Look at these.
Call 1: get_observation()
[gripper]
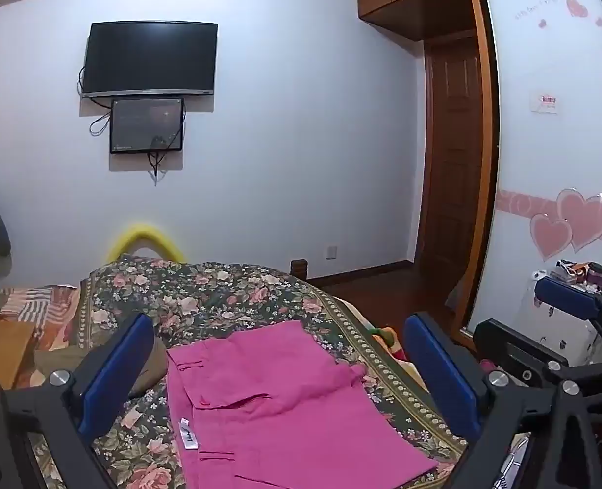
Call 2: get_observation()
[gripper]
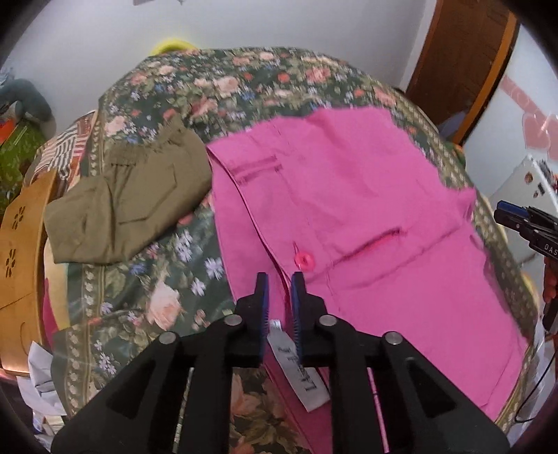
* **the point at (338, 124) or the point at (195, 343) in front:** The point at (195, 343)
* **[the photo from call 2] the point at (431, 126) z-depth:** 1 ft
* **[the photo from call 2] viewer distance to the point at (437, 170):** 1 ft
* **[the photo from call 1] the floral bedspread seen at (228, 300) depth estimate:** 3 ft
